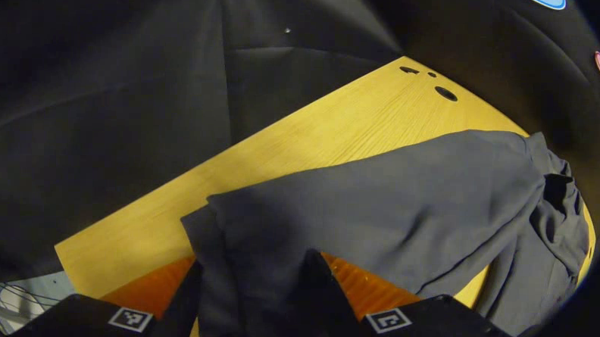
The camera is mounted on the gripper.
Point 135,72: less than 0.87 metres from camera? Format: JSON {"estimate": true}
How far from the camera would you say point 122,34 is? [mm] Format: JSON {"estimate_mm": 292}
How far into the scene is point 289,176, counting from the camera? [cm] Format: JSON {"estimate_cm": 19.3}
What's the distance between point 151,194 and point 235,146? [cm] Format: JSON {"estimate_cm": 9.6}
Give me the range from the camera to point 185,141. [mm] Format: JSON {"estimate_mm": 538}
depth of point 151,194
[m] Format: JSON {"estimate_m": 0.157}
